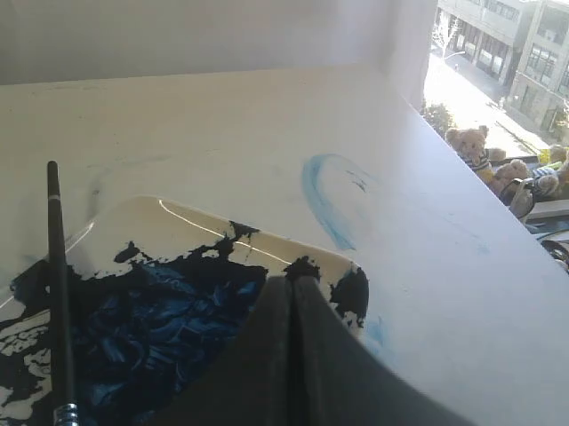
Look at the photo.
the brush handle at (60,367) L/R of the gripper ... left
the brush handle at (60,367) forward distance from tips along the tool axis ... 109 millimetres
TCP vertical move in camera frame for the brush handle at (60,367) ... down
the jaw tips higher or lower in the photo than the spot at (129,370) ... higher
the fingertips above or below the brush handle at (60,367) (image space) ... above
